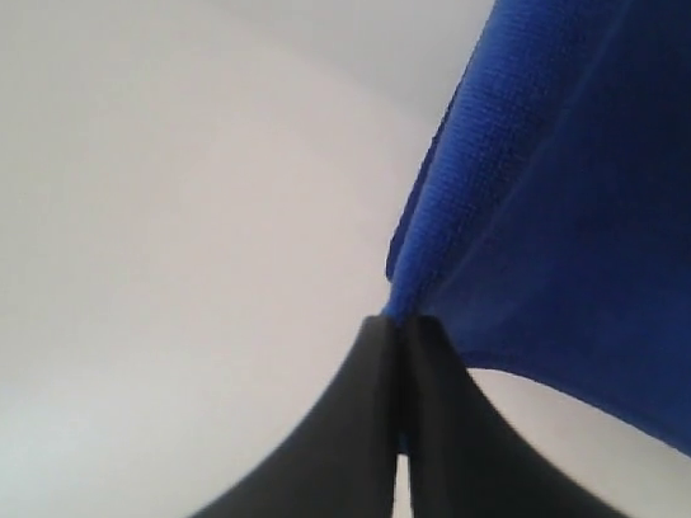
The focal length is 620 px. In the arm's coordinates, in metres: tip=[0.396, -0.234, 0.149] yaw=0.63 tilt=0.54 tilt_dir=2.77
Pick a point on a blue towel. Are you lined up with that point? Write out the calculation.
Blue towel: pixel (598, 235)
Where the gripper would land: (496, 309)
Gap right in the picture: about 0.036 m
Gap up in the picture: about 0.028 m
Picture right, in the arm's axes = (cos(yaw), sin(yaw)) = (cos(0.63), sin(0.63)) = (0.808, 0.589)
Picture up, in the arm's axes = (-sin(yaw), cos(yaw)) = (-0.589, 0.808)
Move = gap right * picture right + gap up * picture up = 0.036 * (0.808, 0.589) + 0.028 * (-0.589, 0.808) = (0.013, 0.044) m
Goal = tip + move = (0.396, -0.234) + (0.013, 0.044) = (0.409, -0.190) m
Length of the move = sqrt(0.013^2 + 0.044^2) = 0.046 m
Lined up (within 0.02 m)? 0.046 >= 0.02, so no
